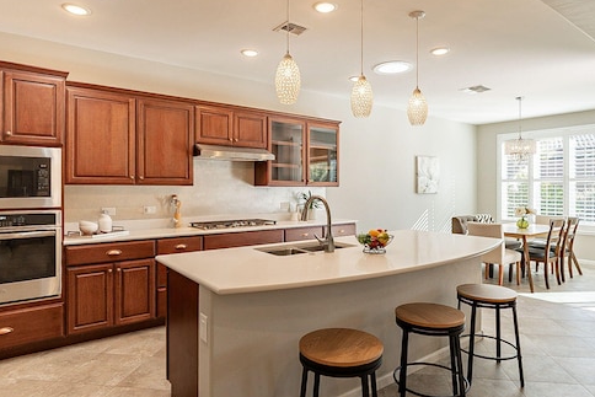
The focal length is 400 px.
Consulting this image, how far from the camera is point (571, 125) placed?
272 inches

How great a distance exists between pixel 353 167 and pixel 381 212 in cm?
98

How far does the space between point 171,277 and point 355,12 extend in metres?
2.33

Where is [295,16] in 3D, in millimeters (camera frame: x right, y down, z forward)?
(-13, -1448, 3099)

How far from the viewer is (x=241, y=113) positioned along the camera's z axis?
4.59m

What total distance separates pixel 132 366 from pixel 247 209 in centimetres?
234

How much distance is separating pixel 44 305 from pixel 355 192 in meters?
4.24

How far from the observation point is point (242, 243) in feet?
13.9

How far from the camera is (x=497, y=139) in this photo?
26.3 ft

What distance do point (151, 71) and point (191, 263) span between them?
2832 millimetres

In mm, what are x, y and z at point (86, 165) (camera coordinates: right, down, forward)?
(-1913, -306, 3636)

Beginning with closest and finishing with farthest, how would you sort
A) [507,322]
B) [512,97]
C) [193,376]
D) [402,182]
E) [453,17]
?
1. [193,376]
2. [453,17]
3. [507,322]
4. [512,97]
5. [402,182]

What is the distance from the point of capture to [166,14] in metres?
3.09

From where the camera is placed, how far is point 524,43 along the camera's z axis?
11.8ft

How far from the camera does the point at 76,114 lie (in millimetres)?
3557

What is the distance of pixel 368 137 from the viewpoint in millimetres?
6335

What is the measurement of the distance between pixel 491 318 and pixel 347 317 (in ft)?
7.54

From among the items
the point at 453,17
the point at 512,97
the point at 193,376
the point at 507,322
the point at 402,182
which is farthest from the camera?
the point at 402,182

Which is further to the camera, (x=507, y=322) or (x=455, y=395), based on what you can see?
(x=507, y=322)

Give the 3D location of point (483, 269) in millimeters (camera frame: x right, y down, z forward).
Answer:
(2955, 1124, 6231)

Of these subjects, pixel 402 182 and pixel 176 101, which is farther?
pixel 402 182

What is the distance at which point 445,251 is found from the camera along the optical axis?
2.72 meters

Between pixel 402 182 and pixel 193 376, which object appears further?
pixel 402 182
